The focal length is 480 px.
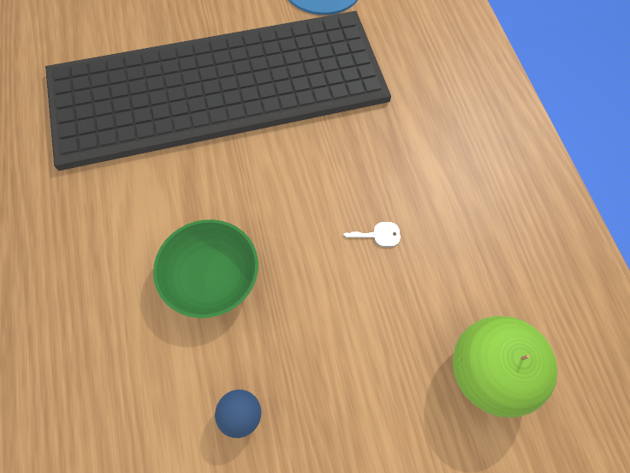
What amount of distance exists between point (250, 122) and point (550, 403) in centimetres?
39.4

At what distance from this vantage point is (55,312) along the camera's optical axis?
17.36 inches

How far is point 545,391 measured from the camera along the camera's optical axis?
14.35 inches

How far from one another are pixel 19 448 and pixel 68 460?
43 mm

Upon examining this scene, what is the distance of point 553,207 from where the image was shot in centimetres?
49.8

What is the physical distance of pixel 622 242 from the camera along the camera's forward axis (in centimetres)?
139.1

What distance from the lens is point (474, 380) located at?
37.3cm

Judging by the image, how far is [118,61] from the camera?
0.533 m

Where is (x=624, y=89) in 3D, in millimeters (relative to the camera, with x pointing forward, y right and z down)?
(1609, 1038, -492)

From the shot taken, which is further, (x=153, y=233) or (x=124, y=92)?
(x=124, y=92)

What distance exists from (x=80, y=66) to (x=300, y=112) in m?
0.244

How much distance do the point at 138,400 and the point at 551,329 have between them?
378 mm

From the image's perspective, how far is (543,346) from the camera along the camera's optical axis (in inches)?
14.65

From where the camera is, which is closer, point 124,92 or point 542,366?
point 542,366

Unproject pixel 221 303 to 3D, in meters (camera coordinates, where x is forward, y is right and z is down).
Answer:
(0.440, -0.085, 0.061)

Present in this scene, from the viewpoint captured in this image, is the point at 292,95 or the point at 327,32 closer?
the point at 292,95

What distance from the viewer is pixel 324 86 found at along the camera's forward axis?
0.532 meters
